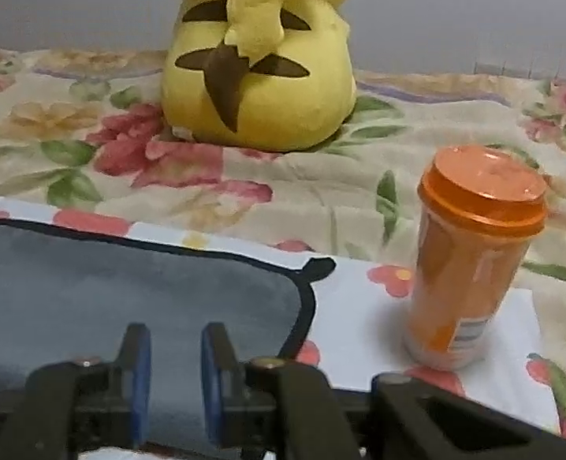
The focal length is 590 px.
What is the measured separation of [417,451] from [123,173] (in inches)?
23.64

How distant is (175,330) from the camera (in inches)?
14.96

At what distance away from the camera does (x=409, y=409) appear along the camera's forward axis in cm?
8.2

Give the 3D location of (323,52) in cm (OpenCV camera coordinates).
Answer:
(5.3, -21.0, 67.7)

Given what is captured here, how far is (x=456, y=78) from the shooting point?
0.907 m

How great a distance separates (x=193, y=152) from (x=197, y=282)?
268 millimetres

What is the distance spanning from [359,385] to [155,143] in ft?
1.329

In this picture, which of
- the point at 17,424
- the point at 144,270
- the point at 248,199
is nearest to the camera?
the point at 17,424

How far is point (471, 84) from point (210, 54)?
1.545 ft

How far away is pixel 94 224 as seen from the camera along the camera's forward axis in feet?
1.630

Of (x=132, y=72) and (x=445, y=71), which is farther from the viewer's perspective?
(x=445, y=71)

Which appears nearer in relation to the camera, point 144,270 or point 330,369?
point 330,369

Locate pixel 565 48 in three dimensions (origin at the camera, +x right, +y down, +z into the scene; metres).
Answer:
(0.856, -0.512, 1.526)

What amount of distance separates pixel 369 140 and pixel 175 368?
479 millimetres

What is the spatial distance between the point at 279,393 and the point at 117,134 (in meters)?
0.685

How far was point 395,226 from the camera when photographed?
565mm

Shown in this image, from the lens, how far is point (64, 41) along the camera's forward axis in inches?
68.01

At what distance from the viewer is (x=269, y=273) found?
44.4 cm

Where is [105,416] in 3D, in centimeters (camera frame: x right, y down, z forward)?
(-2.7, 3.0, 8.6)

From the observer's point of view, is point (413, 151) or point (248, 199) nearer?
point (248, 199)

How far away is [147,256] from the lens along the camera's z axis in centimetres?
45.2

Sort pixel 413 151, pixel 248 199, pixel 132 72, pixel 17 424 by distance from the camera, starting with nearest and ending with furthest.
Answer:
pixel 17 424 → pixel 248 199 → pixel 413 151 → pixel 132 72

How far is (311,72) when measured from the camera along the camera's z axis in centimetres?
66.2
